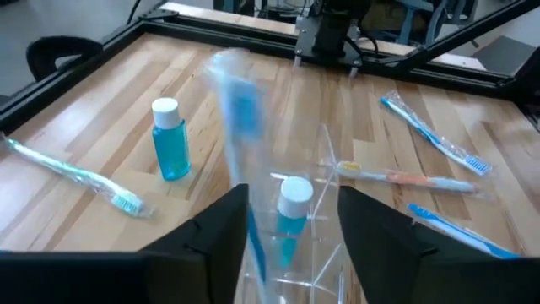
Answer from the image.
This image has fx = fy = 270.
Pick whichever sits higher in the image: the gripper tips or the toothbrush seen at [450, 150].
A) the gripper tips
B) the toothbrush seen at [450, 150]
B)

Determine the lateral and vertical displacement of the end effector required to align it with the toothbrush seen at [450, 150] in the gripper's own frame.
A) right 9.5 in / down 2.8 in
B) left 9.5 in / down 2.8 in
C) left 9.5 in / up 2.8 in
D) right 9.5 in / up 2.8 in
A)

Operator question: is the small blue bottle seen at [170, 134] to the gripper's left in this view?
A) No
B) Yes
B)

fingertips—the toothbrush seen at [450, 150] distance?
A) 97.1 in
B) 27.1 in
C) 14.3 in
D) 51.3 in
C)

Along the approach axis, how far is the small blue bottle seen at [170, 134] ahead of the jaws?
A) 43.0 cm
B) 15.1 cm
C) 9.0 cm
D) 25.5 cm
B)

